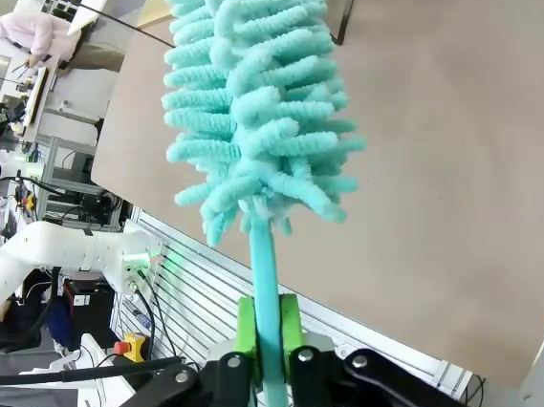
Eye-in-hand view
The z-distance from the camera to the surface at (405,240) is 40.7cm.
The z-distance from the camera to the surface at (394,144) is 43.2cm.
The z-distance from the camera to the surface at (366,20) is 47.6cm.
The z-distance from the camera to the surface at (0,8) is 379.8cm.
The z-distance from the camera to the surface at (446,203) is 38.1cm.
